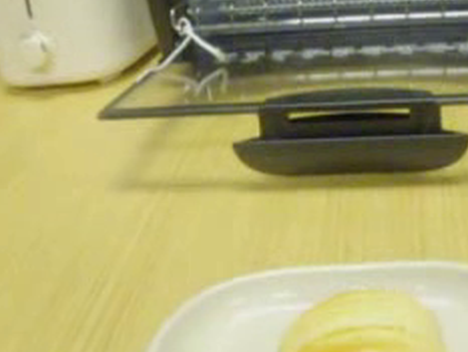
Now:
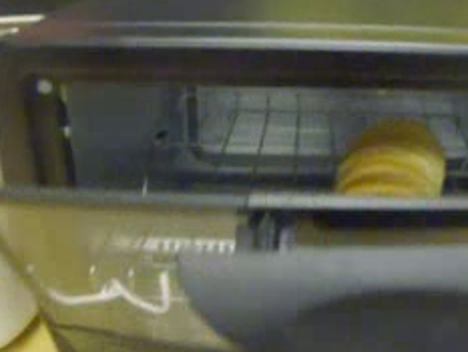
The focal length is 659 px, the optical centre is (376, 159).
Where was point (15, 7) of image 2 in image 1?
out of view
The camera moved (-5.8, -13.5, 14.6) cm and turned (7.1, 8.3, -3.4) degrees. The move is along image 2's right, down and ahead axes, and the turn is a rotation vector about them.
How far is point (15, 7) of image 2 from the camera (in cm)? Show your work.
Match in image 1: out of view, so can't triangulate
Depth ≈ 57.1 cm
